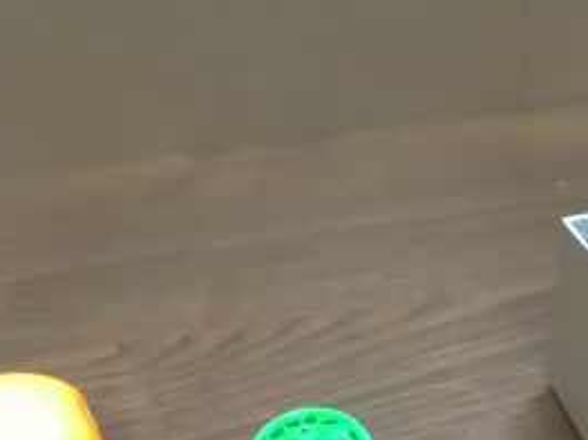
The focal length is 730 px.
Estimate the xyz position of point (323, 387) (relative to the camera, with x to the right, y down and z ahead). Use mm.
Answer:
(15, 81, 354)

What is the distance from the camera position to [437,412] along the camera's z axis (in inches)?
13.03

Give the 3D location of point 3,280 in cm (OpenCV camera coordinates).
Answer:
(-18.5, 3.9, 47.7)

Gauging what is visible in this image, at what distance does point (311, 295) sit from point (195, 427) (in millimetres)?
110

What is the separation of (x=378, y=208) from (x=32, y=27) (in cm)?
29.7

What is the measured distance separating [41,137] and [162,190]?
120 mm

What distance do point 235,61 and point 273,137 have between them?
0.07 meters

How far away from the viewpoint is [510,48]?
1.944 feet

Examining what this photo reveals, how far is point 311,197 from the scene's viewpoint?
52.4 centimetres

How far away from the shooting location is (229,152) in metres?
0.61

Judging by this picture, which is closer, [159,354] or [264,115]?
[159,354]

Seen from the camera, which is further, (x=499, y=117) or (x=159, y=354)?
(x=499, y=117)

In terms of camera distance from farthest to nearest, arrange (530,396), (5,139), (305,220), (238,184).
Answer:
(5,139), (238,184), (305,220), (530,396)

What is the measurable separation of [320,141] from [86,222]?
19.9cm

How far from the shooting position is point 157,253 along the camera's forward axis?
48.4 centimetres

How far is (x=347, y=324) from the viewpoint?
0.39 metres

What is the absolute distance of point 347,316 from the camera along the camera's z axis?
401 mm

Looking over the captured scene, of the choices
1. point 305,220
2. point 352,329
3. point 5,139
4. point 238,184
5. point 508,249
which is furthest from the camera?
point 5,139

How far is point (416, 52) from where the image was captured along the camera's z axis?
0.59 m

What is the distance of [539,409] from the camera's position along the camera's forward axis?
1.058ft

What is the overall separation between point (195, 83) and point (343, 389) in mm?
322

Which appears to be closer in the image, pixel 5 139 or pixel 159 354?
pixel 159 354

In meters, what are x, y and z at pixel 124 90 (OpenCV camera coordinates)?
(-0.134, -0.104, 0.587)
